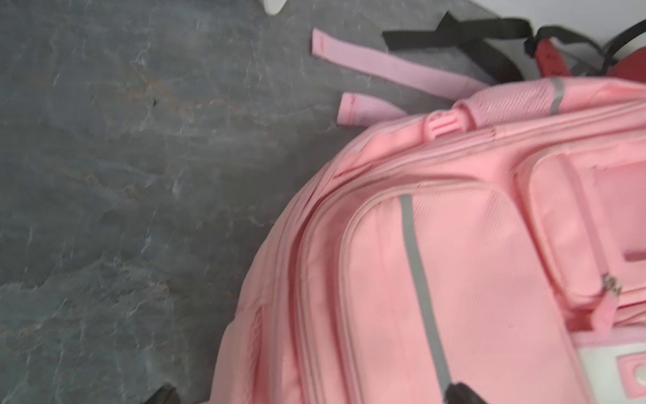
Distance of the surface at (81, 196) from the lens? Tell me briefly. 7.9 inches or so.
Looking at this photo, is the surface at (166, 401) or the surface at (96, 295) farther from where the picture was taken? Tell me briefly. Farther: the surface at (96, 295)
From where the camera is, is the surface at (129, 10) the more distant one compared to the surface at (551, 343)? yep
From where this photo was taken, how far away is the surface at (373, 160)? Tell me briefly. Maybe 9.4 inches.
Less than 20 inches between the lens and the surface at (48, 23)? yep
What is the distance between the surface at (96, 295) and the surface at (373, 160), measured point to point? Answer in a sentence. It's about 7.8 inches.
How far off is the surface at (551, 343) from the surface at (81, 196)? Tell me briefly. About 12.1 inches apart.
